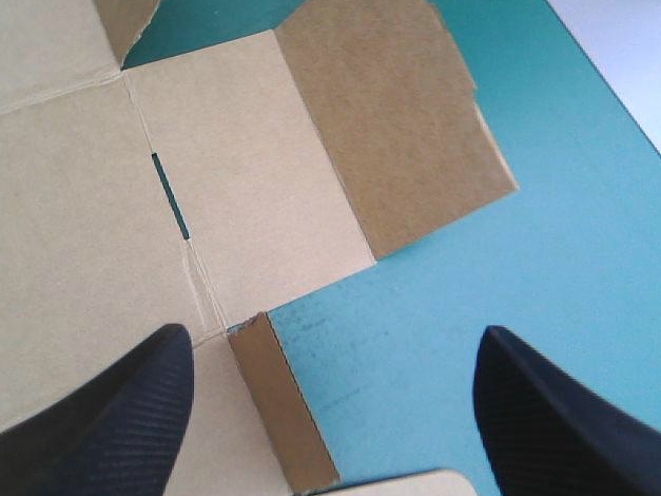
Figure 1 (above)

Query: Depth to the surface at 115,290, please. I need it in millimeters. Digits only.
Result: 306
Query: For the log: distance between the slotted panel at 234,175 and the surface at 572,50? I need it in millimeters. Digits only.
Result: 279
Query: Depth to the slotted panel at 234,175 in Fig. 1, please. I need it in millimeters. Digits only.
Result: 331
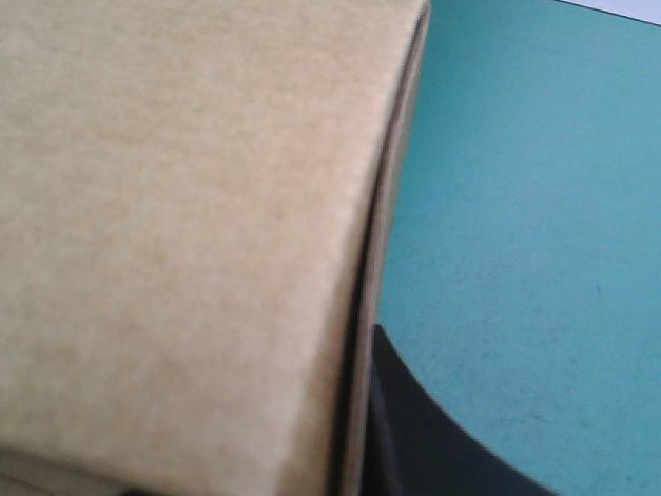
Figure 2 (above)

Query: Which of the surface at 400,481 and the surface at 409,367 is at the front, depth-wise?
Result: surface at 400,481
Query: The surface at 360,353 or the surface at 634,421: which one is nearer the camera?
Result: surface at 360,353
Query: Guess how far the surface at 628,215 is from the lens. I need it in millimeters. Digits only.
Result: 299
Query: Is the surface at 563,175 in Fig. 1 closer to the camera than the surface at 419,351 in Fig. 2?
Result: no
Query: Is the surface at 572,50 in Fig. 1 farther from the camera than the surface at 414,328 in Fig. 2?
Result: yes
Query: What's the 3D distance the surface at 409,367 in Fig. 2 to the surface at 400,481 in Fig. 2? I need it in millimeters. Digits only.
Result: 208
